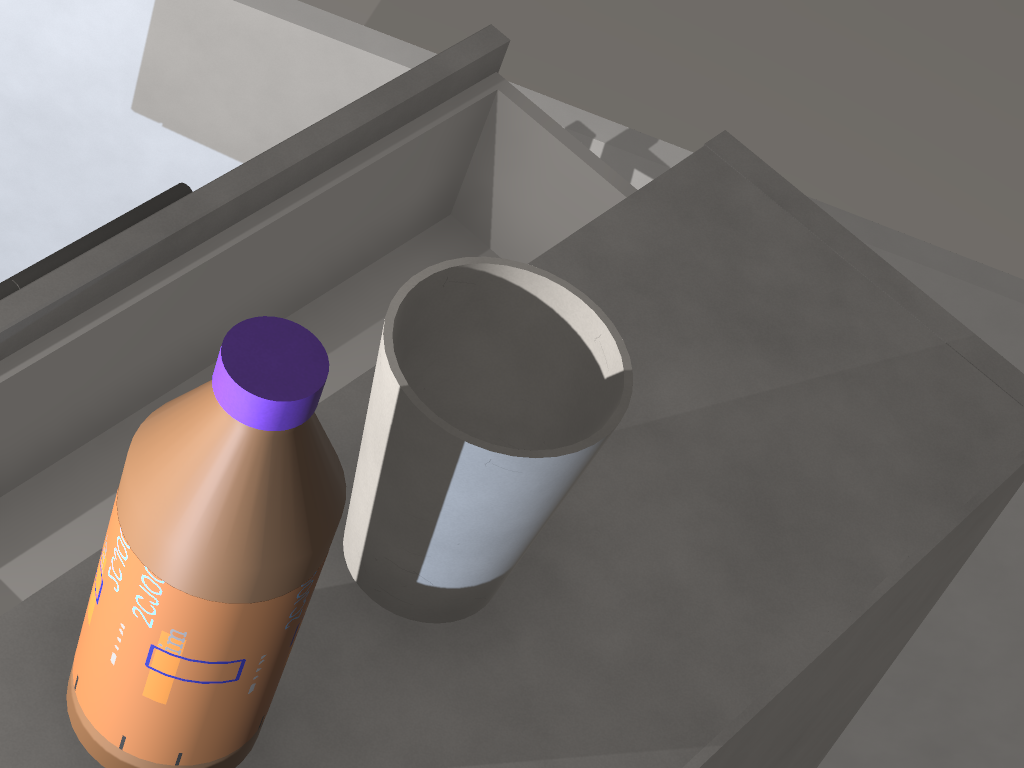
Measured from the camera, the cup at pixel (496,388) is 83.3 centimeters away.
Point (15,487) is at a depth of 97.1 centimeters.
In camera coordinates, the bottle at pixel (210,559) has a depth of 67.5 centimeters.
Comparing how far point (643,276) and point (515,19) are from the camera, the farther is point (515,19).
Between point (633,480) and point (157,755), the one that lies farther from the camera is point (633,480).
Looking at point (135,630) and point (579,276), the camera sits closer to point (135,630).
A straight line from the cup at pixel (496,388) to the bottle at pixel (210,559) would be 18.3 centimeters long.
